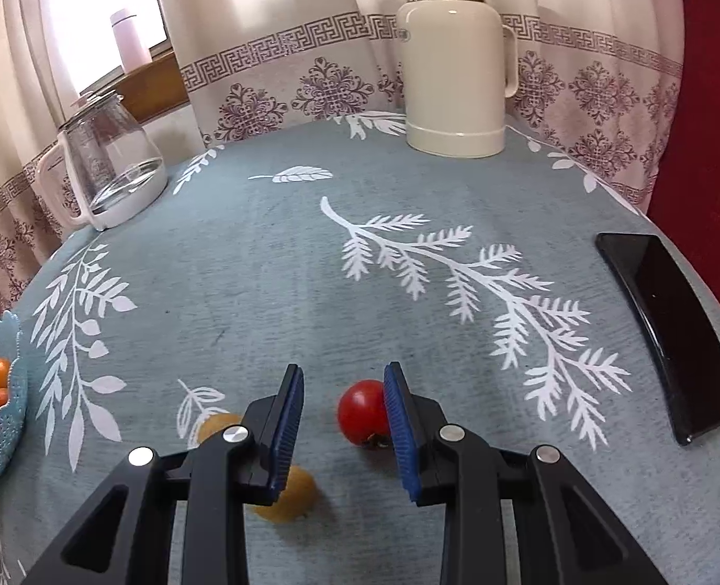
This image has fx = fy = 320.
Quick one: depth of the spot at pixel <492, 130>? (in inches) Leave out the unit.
12.0
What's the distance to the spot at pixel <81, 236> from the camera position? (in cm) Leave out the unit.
36.5
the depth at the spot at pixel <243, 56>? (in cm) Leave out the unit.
42.0
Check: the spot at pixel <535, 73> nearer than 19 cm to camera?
No.
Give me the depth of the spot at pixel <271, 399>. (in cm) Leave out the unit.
9.6
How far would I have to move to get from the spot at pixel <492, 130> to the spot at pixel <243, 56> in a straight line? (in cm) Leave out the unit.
43.2
